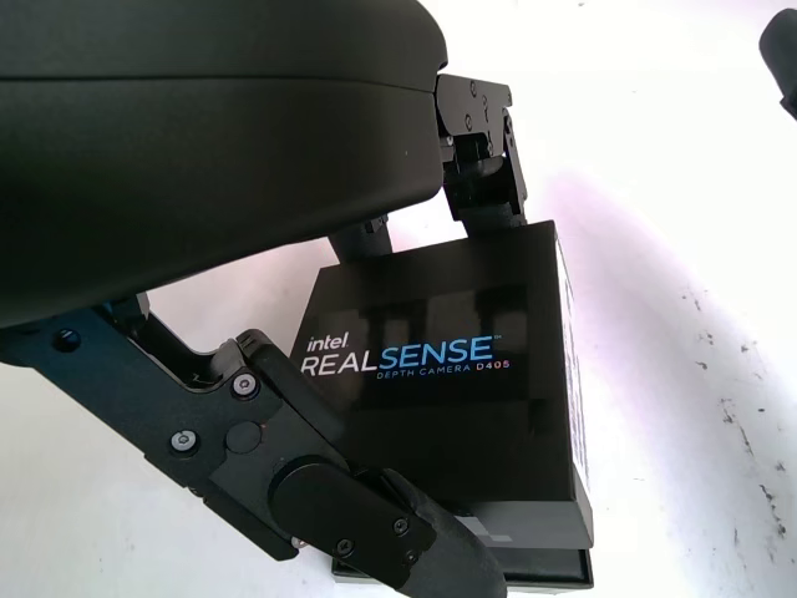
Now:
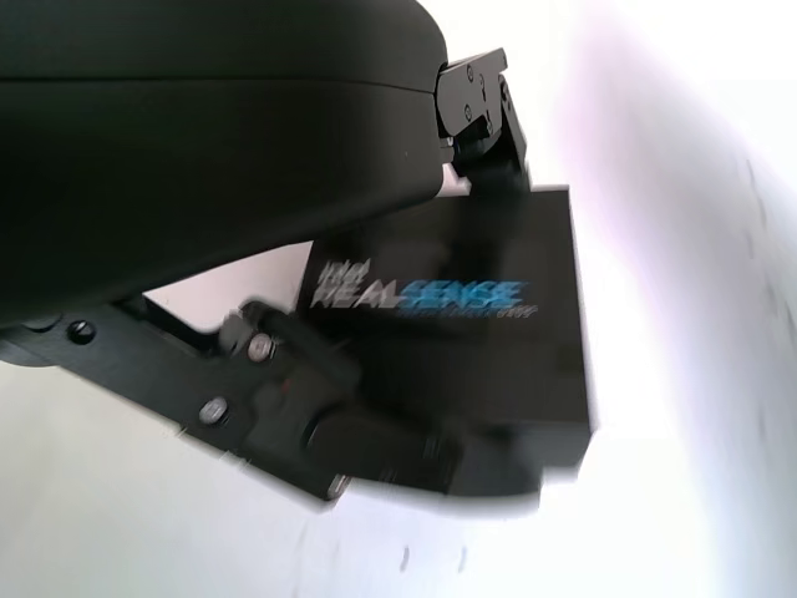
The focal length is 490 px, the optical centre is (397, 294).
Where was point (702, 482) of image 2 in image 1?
out of view
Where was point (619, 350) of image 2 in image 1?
[629, 483]
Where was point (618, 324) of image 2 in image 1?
[625, 456]
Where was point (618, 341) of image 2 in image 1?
[627, 474]
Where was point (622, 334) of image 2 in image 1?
[630, 466]
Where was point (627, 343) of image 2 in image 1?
[635, 475]
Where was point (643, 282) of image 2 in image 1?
[642, 415]
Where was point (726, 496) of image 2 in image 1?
out of view
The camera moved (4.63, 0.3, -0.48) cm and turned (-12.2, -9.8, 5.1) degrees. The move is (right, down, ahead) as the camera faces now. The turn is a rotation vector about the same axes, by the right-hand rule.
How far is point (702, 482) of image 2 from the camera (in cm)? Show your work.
Same point in image 1: out of view, so can't triangulate
Depth ~ 17.7 cm
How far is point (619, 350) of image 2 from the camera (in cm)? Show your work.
Same point in image 1: (629, 483)
Lens distortion: small
With the camera's turn undone = (629, 483) rotated by (12.2, 9.8, -5.1) degrees = (738, 358)
Parallax in x = 738 - 619 = 119 px
Pixels from centre = 738 - 397 = 341 px
Depth = (focal length * move right - pixels from centre * move ahead) / parallax = (490 * 4.63 - 341 * (-0.48)) / 119 = (2268.7 - (-163.68)) / 119 = 2432.38 / 119 = 20.4 cm
